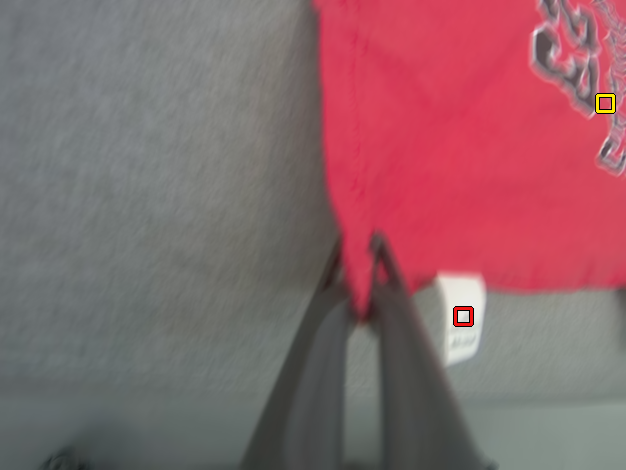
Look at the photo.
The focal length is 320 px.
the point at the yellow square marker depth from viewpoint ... 0.21 m
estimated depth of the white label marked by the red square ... 0.12 m
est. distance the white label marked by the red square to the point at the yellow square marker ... 0.23 m
